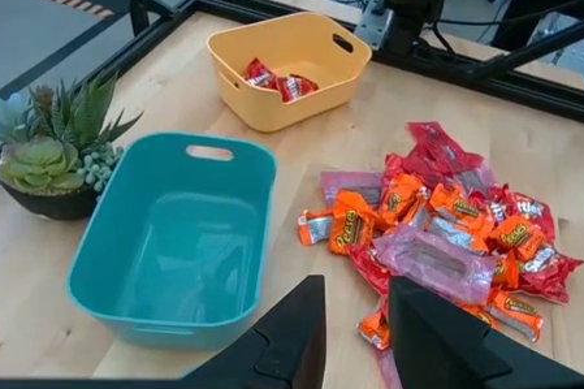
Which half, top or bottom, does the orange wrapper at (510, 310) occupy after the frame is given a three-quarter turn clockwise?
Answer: Top
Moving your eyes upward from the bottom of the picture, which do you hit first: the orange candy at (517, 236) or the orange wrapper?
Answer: The orange wrapper
